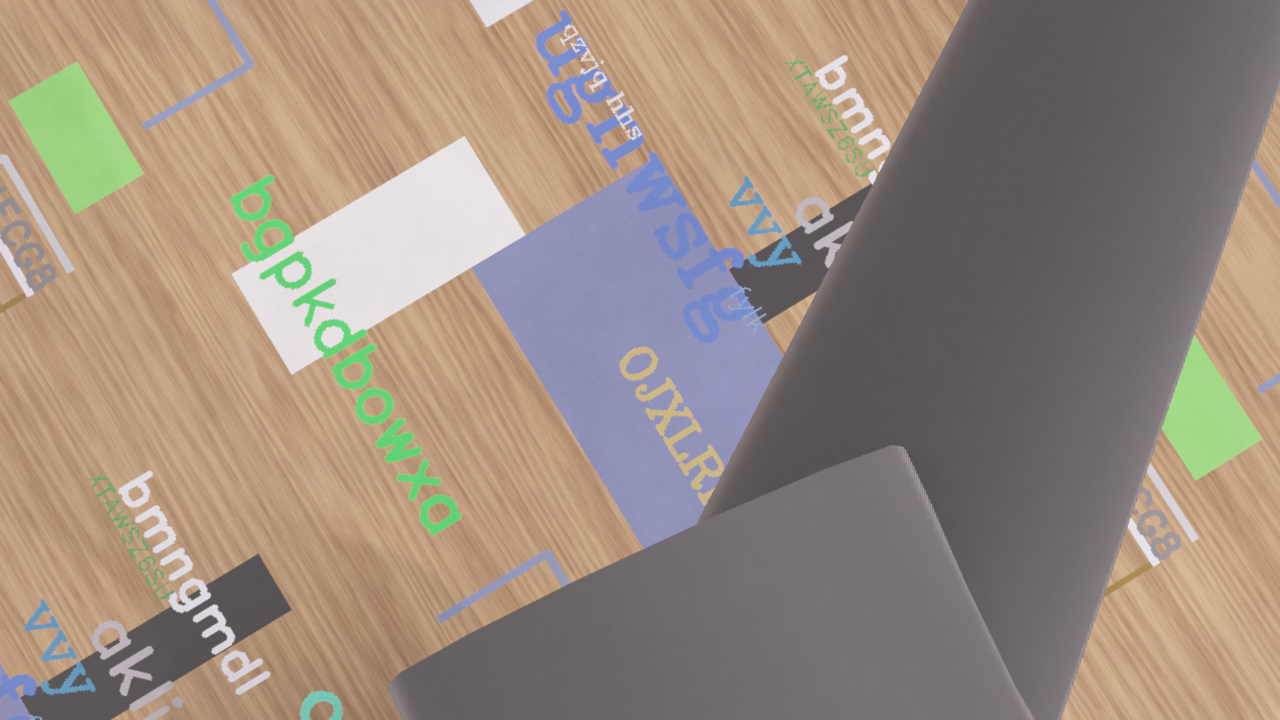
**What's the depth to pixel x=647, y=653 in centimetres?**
22.0

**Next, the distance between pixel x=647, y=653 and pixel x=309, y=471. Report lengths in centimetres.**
38.4

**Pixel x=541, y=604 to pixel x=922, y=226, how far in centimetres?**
8.5

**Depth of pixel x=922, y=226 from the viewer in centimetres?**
28.5

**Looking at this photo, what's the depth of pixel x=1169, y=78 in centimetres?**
30.6

